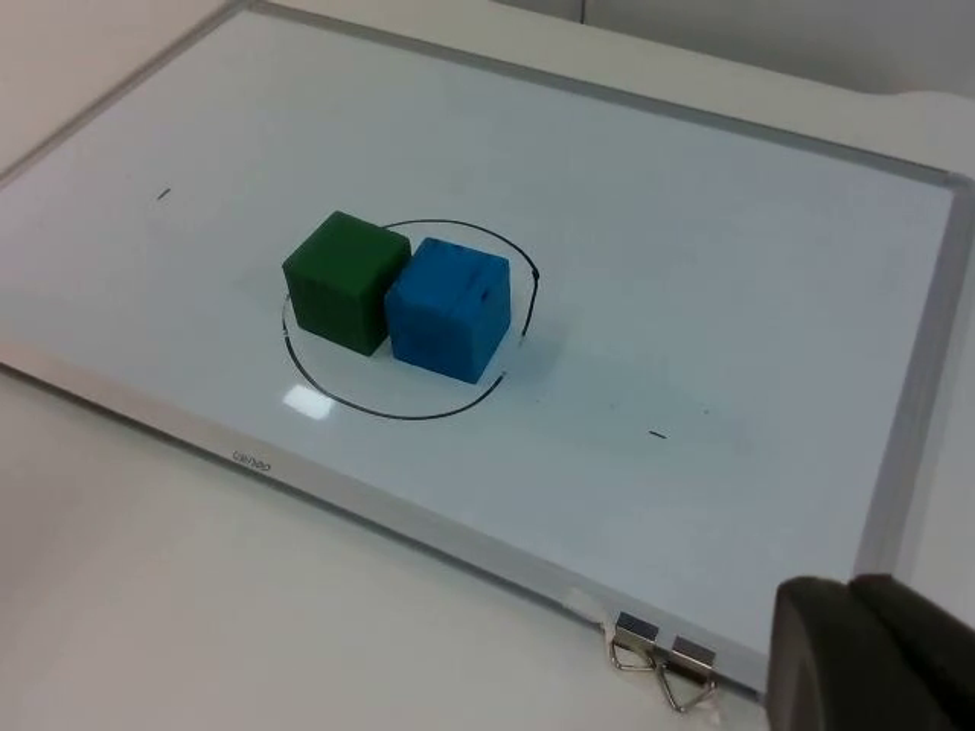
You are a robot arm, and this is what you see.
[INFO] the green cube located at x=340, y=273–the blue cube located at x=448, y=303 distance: 6.1 cm.
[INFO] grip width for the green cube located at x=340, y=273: 5.5 cm.
